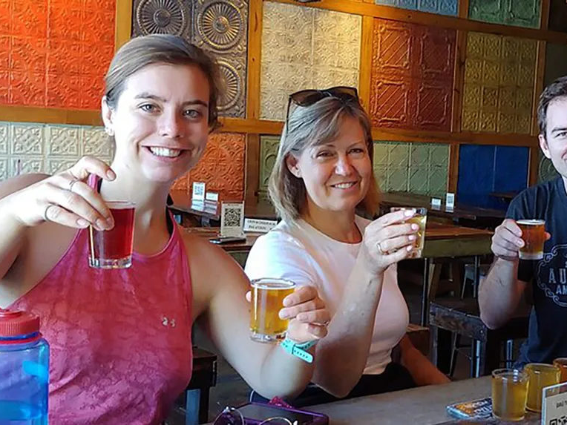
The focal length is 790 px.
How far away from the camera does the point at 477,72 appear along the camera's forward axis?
872cm

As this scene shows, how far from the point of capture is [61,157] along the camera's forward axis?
6702 millimetres

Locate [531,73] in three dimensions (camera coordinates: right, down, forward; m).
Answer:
(2.89, -1.63, 9.08)

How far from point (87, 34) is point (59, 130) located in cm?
83

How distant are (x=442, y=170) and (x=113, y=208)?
24.8ft

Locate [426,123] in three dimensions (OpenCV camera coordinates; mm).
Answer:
(1543, -962, 8454)

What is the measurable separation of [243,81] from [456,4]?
105 inches

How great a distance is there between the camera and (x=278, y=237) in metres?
2.22

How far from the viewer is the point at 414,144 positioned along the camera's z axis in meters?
8.44

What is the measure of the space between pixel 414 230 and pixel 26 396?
87 centimetres

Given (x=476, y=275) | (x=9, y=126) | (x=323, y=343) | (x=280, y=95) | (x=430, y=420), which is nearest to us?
(x=430, y=420)

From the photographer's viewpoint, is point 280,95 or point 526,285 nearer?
point 526,285

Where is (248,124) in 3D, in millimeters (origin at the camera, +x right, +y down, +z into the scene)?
(-325, -827, 7456)

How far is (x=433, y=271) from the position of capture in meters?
6.26

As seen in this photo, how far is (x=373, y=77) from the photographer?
8.05 meters

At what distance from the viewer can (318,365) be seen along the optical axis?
6.61ft

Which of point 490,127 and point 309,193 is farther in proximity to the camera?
point 490,127

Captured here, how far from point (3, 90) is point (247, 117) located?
7.12 ft

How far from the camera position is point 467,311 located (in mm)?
3300

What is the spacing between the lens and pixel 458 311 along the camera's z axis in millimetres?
3329

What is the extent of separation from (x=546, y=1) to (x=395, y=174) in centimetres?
281

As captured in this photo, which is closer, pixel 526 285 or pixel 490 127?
pixel 526 285

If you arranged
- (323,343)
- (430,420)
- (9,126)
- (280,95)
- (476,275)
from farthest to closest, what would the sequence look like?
(280,95), (9,126), (476,275), (323,343), (430,420)
